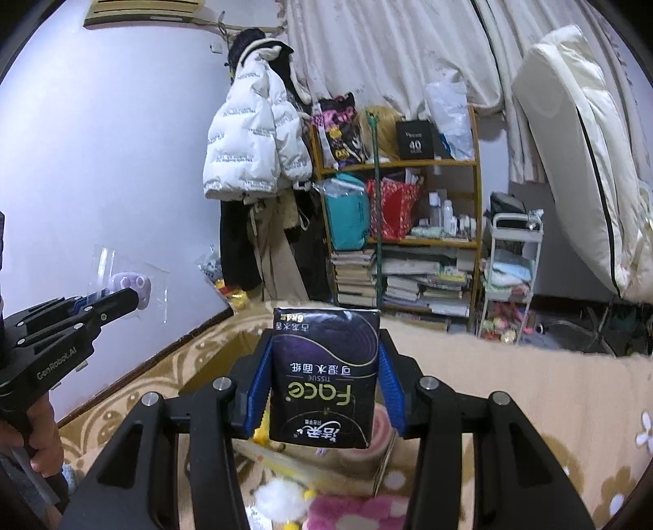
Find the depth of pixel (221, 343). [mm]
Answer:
Estimated at 524mm.
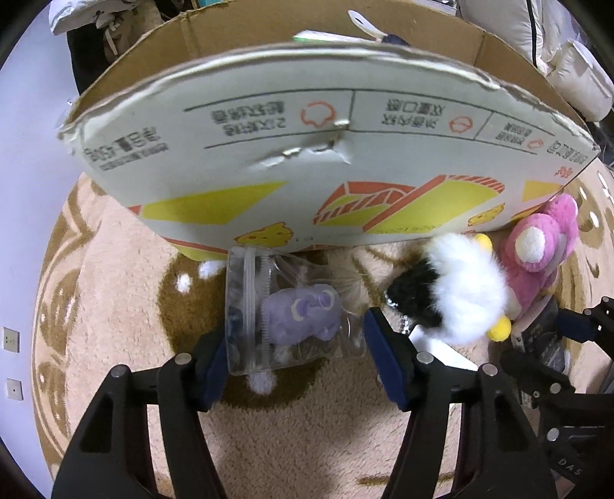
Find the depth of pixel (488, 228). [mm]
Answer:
Estimated at 129mm.
